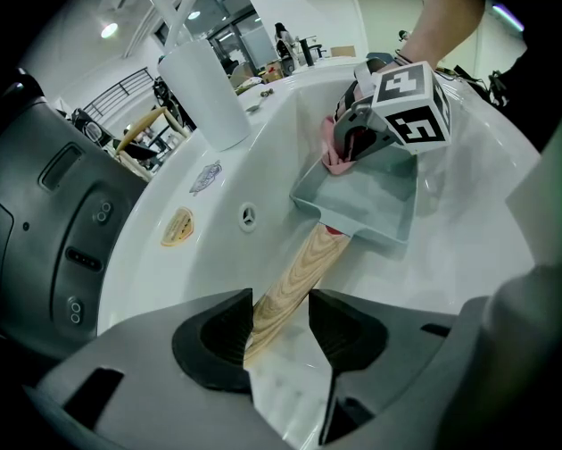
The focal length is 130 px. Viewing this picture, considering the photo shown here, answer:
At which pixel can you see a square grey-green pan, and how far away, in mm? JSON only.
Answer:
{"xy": [367, 196], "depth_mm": 192}

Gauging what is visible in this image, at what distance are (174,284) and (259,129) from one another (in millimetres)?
171

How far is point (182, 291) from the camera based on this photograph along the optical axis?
0.074 m

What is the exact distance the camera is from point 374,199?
0.185m

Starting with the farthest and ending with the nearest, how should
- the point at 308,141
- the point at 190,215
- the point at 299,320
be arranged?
the point at 308,141 → the point at 299,320 → the point at 190,215

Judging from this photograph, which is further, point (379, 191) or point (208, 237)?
point (379, 191)

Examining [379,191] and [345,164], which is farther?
[345,164]

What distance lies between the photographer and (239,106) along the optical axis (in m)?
0.113

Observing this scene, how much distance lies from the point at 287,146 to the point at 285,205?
91 millimetres

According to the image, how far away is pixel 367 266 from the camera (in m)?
0.160

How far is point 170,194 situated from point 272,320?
0.160 m

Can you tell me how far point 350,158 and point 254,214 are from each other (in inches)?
8.51

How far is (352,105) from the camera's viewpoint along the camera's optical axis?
4.95 inches

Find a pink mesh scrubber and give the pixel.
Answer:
(331, 144)

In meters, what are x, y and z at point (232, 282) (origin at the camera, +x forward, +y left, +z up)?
(0.108, 0.042, -0.050)

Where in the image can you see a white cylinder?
(206, 89)

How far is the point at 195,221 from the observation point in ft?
0.314

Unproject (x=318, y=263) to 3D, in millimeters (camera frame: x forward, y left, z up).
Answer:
(113, -32, -34)

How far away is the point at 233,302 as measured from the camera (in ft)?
0.244

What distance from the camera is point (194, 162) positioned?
0.470 ft
